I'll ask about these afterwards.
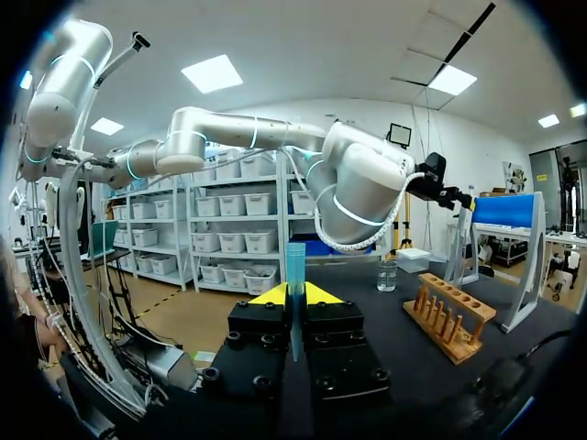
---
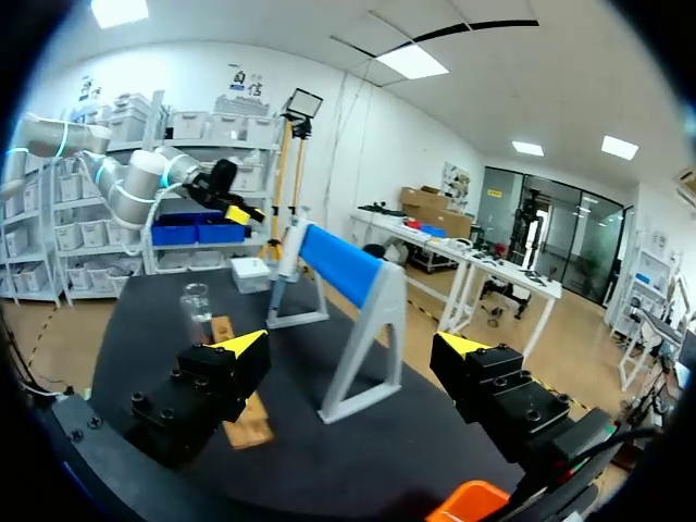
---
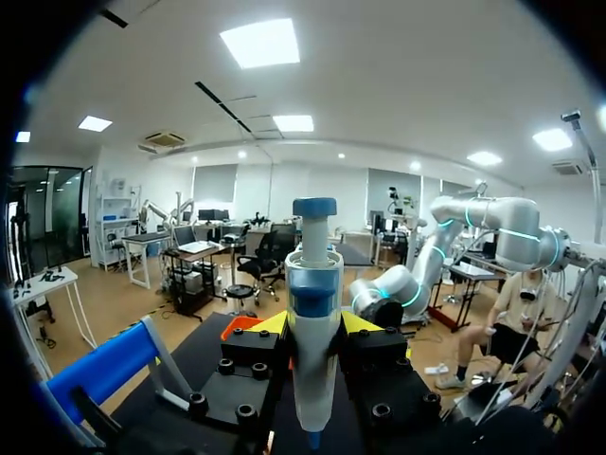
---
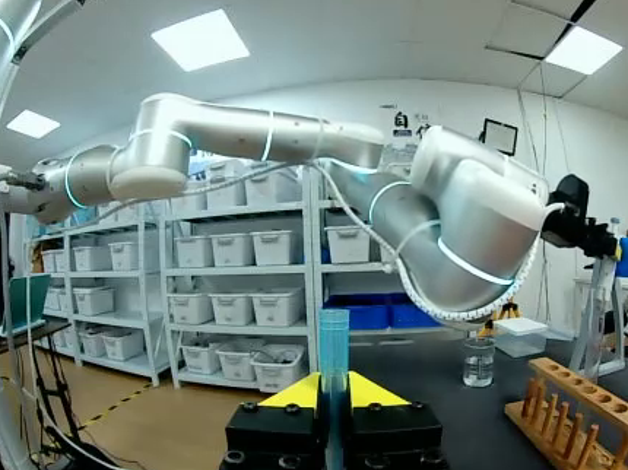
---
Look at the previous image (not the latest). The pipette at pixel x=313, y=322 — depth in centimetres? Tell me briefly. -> 8.4 cm, roughly.
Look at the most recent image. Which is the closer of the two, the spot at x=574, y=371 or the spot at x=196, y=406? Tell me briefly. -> The spot at x=574, y=371 is closest.
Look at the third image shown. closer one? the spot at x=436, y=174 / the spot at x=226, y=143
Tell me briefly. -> Going with the spot at x=226, y=143.
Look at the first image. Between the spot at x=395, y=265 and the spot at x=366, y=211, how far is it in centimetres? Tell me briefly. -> My estimate is 32.2 cm.
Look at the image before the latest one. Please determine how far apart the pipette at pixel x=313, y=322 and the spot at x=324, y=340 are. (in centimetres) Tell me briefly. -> Looks like 1.2 cm.
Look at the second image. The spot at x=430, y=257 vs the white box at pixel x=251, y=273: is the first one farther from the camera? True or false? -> True.
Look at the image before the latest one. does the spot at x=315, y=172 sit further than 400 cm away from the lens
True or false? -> True.
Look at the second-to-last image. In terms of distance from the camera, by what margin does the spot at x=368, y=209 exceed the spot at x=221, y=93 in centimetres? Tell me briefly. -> 343.5 cm more distance.
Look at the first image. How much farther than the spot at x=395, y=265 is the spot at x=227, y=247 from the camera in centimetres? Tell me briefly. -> The spot at x=227, y=247 is farther by 156.8 cm.
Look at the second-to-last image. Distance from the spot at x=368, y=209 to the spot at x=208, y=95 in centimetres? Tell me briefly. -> About 453.9 cm apart.
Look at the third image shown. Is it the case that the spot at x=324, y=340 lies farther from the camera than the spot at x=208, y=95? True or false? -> False.
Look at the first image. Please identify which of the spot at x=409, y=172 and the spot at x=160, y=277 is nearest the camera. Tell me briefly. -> That would be the spot at x=409, y=172.
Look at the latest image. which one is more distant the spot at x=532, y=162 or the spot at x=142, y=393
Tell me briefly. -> Probably the spot at x=532, y=162.
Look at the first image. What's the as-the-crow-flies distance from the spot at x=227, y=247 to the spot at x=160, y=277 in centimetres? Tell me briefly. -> My estimate is 131.2 cm.
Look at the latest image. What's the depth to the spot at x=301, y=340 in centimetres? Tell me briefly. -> Its depth is about 231.7 cm.
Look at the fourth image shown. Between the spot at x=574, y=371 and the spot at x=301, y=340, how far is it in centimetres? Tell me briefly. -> Best guess: 211.7 cm.
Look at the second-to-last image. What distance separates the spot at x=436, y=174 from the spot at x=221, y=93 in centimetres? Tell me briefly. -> Roughly 527.6 cm in a straight line.
